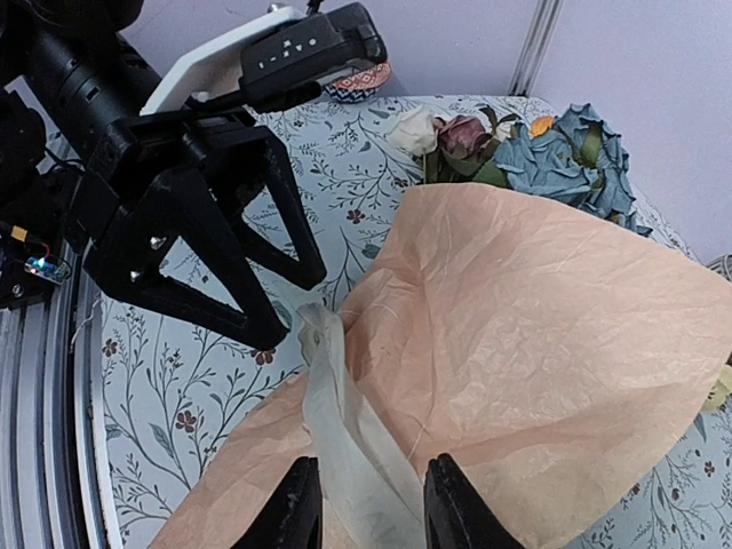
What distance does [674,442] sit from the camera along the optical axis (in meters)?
0.103

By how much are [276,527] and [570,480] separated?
108 mm

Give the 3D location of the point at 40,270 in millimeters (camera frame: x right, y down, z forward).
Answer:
(-300, -1, 270)

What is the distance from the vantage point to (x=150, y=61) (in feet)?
1.362

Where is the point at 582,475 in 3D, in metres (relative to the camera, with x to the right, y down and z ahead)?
(0.078, 0.073, 0.113)

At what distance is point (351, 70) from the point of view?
0.437 feet

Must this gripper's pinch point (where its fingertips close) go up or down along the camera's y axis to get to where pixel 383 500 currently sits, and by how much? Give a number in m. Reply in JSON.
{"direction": "down", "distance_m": 0.029}

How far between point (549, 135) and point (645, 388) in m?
0.214

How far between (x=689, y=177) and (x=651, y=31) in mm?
220

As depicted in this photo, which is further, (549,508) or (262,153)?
(262,153)

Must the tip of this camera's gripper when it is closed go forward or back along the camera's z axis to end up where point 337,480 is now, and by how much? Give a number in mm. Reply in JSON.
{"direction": "forward", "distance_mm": 40}

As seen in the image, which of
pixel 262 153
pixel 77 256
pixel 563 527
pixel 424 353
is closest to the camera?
pixel 563 527

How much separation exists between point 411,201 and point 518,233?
14.4cm

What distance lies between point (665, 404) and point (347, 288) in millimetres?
248

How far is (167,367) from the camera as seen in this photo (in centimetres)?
25.8

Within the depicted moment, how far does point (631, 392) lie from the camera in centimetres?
12.7

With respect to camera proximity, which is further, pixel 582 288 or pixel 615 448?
pixel 582 288

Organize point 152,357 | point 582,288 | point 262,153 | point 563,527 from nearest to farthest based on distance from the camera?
point 563,527 < point 582,288 < point 262,153 < point 152,357

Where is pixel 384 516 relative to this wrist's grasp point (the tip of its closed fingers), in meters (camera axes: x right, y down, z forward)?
(0.005, 0.034, 0.026)

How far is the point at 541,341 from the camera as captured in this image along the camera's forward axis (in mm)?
162

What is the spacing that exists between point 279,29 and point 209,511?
20.5cm

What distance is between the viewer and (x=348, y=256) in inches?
13.50

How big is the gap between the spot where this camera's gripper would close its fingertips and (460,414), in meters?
0.081

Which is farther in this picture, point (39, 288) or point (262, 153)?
point (39, 288)

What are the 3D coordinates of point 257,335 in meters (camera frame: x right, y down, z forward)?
(-0.045, 0.026, 0.152)

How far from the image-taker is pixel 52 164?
0.373 meters

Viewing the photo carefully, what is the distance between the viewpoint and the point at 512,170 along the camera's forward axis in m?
0.256
